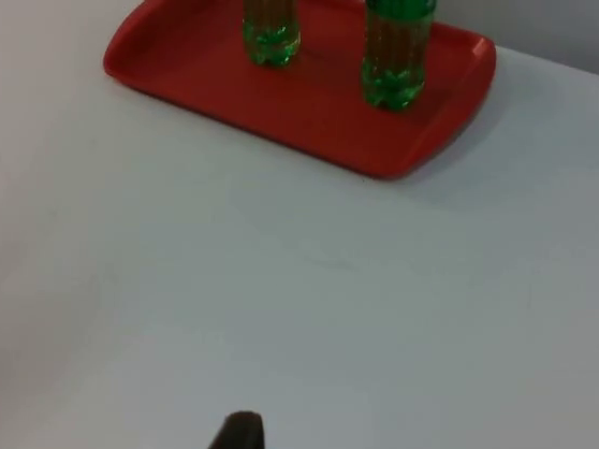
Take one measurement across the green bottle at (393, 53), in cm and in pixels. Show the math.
True span ~ 5.5 cm
Edges: (365, 52), (424, 56)
Span in pixels = sqrt((424 - 365)**2 + (56 - 52)**2) = 59 px
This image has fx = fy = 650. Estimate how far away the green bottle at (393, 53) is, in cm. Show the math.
Depth = focal length * true span / span in pixels = 650 * 5.5 / 59 = 60.6 cm
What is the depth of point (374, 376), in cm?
45.3
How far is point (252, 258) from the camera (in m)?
0.524
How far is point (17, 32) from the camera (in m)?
0.748
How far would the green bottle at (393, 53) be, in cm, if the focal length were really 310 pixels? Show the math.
Depth = focal length * true span / span in pixels = 310 * 5.5 / 59 = 28.9 cm
